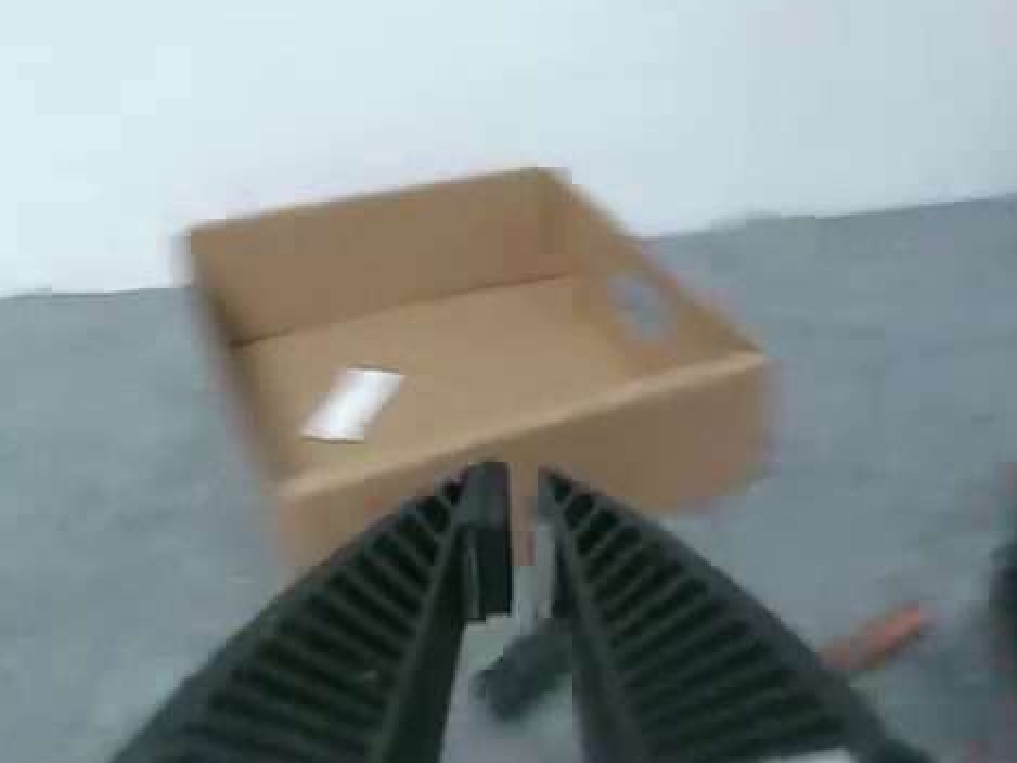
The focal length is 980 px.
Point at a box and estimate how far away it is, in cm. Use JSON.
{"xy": [595, 441], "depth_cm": 34.5}
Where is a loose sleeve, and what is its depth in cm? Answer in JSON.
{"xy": [521, 673], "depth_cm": 31.1}
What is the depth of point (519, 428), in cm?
32.5
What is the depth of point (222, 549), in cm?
36.5
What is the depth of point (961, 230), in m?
0.62
